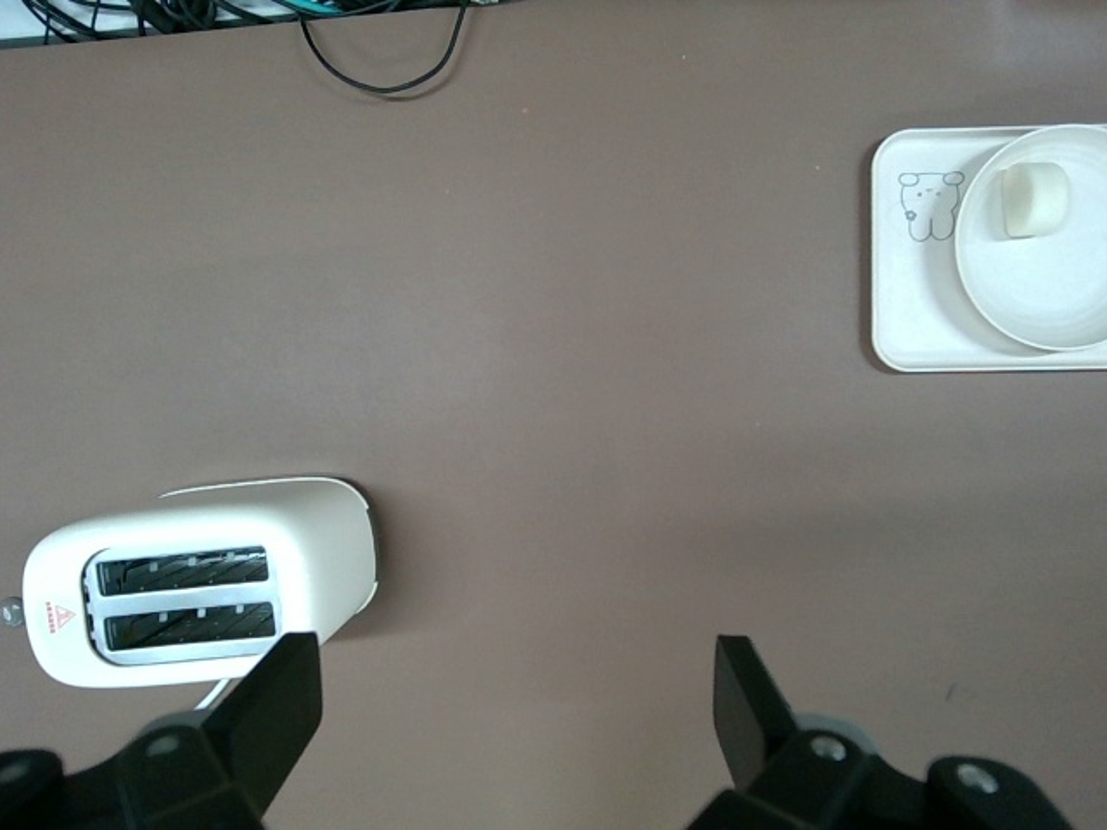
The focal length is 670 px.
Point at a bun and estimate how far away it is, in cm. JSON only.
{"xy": [1040, 197], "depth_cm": 60.8}
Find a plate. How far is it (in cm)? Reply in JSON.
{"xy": [1040, 293], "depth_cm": 61.5}
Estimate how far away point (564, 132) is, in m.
0.626
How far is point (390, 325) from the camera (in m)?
0.638
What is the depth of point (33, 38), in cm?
64.7
